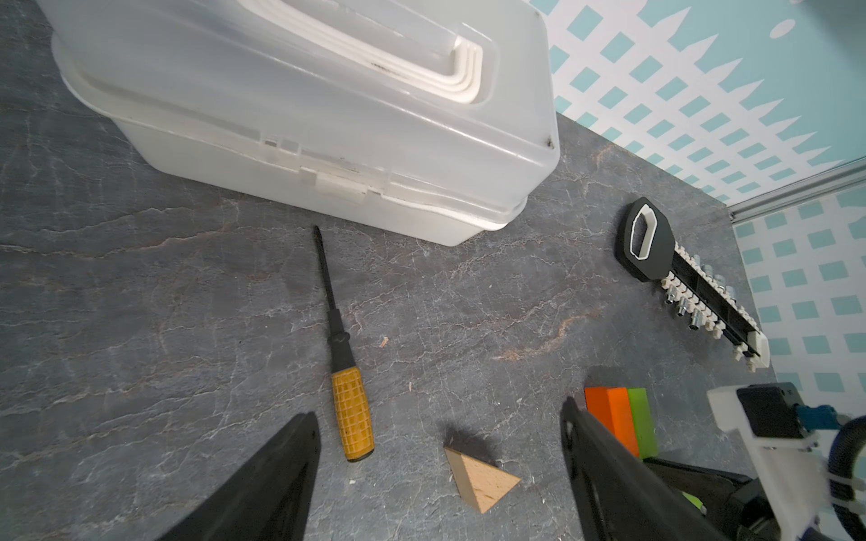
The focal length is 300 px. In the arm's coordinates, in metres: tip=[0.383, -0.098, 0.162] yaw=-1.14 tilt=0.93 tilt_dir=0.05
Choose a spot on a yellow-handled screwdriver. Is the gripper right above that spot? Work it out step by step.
Yellow-handled screwdriver: at (352, 412)
Where the gripper would land: (351, 410)
Offset right in the picture ~ 0.000 m
Offset up in the picture ~ -0.001 m
Picture right, in the arm's axes = (cos(yaw), sin(yaw)) = (cos(-1.14), sin(-1.14)) = (0.418, -0.909)
Picture up, in the arm's axes = (-sin(yaw), cos(yaw)) = (0.909, 0.418)
Move = offset right * picture right + offset up * picture up = 0.000 * (0.418, -0.909) + (-0.001) * (0.909, 0.418) = (-0.001, 0.000) m
Target = tip + move = (0.383, -0.098) + (-0.001, 0.000) = (0.382, -0.098) m
Length of the move = sqrt((-0.001)**2 + 0.000**2) = 0.001 m
Lined up (within 0.02 m)? 0.001 < 0.02, so yes
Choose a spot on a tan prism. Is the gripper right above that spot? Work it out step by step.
Tan prism: at (481, 477)
Where the gripper would land: (351, 410)
Offset right in the picture ~ 0.095 m
Offset up in the picture ~ -0.044 m
Picture right, in the arm's axes = (cos(yaw), sin(yaw)) = (cos(-1.14), sin(-1.14)) = (0.418, -0.909)
Picture up, in the arm's axes = (-sin(yaw), cos(yaw)) = (0.909, 0.418)
Move = offset right * picture right + offset up * picture up = 0.095 * (0.418, -0.909) + (-0.044) * (0.909, 0.418) = (0.000, -0.105) m
Target = tip + move = (0.383, -0.098) + (0.000, -0.105) = (0.383, -0.203) m
Length of the move = sqrt(0.000**2 + (-0.105)**2) = 0.105 m
Lined up (within 0.02 m)? 0.105 >= 0.02, so no
